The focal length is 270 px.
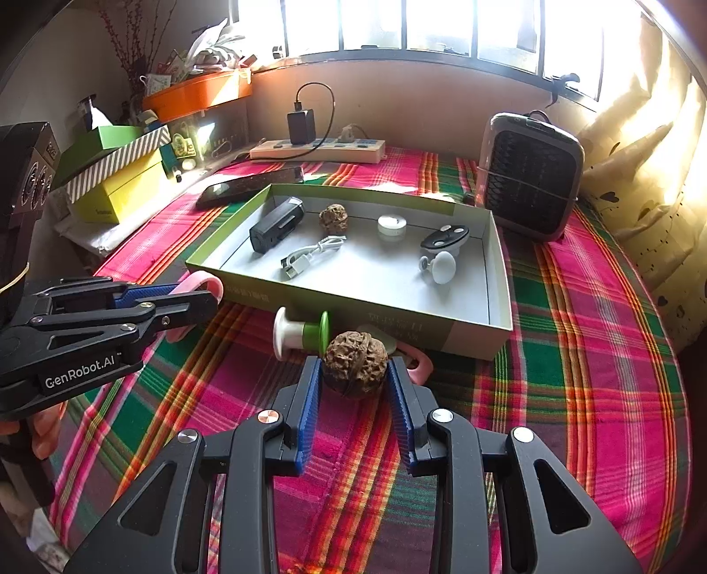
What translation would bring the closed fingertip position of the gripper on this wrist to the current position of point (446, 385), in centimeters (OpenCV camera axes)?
(5.7, 1.8, 2.5)

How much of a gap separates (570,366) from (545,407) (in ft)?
0.153

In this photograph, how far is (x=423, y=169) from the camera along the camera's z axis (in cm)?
39.8

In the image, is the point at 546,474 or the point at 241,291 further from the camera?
the point at 241,291

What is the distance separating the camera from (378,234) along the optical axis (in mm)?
258

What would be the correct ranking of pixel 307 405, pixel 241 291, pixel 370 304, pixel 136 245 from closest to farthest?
pixel 307 405
pixel 370 304
pixel 241 291
pixel 136 245

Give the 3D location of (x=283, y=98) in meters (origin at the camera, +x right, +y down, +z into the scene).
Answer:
(-0.161, -0.467, 0.505)

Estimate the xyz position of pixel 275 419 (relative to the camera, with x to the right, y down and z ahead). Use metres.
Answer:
(-0.024, 0.038, 0.076)

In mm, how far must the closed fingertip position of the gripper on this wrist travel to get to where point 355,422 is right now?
37

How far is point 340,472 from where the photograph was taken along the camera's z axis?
0.122 m

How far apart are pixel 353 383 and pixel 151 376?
163 mm

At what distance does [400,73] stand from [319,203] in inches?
15.08

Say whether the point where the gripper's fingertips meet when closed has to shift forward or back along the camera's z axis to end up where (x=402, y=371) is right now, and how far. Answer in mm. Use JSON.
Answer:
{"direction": "back", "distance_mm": 26}

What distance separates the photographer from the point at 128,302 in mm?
117

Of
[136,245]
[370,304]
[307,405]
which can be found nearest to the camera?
[307,405]

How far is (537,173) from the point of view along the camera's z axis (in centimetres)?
20.6

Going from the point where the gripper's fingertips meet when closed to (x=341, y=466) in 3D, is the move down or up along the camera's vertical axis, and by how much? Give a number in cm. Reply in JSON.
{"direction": "down", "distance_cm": 5.4}

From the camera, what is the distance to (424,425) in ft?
0.240

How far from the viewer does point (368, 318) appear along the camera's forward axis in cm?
16.3

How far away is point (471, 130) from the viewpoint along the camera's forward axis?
42.8 cm

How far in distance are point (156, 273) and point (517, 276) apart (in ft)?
1.203

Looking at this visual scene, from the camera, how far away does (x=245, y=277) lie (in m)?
0.173

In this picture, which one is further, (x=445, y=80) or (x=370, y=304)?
(x=445, y=80)

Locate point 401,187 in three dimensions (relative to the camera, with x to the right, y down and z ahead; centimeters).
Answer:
(6.6, -14.5, 34.0)

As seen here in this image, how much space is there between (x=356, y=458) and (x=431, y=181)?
0.367 meters

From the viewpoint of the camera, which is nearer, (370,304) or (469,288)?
(370,304)

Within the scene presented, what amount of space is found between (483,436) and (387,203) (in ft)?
0.763
